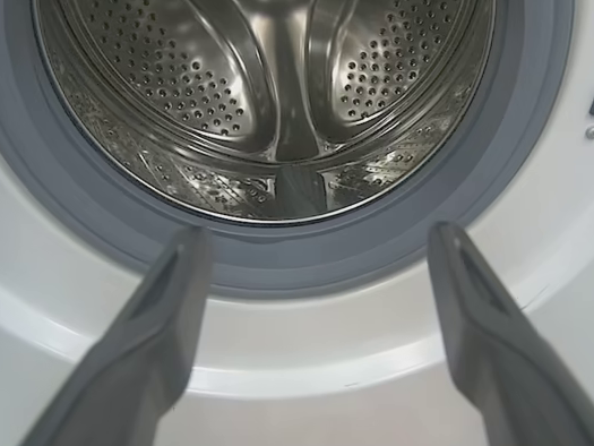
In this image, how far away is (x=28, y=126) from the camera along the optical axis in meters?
0.331

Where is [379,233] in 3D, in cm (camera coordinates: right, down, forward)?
(6.1, 0.9, 39.8)

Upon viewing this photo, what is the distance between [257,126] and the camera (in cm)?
74.2

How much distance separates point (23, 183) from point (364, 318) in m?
0.256

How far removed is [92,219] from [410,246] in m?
0.216

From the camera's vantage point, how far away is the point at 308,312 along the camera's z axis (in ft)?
1.379

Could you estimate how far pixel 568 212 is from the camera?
37.8cm

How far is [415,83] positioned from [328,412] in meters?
0.417

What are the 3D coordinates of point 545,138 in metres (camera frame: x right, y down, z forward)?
(0.164, -0.054, 0.350)

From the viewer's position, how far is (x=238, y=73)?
0.698m

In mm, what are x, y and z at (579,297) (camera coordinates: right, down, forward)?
(209, 55, 398)

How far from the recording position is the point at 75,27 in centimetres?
66.8

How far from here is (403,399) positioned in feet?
1.469

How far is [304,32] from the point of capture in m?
0.666

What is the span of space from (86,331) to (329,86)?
0.433 m

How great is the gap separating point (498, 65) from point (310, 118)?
0.416 m

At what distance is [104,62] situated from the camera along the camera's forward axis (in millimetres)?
687
